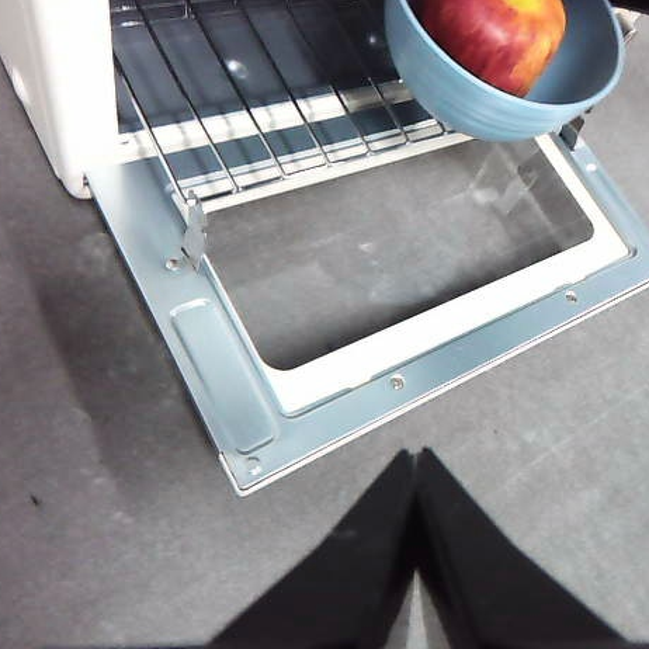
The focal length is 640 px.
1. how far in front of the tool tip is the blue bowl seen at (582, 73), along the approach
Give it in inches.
Approx. 10.1 inches.
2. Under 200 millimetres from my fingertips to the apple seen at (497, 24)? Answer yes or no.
No.
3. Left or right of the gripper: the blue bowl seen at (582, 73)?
Right.
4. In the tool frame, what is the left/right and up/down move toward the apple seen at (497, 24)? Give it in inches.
Right 1.4 inches, then up 3.6 inches.
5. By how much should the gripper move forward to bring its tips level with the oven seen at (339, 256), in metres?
Approx. 0.253 metres.
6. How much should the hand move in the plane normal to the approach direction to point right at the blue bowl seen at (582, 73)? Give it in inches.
Right 3.4 inches, then up 2.8 inches.
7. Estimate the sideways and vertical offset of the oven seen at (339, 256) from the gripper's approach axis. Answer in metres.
Left 0.046 metres, then down 0.028 metres.
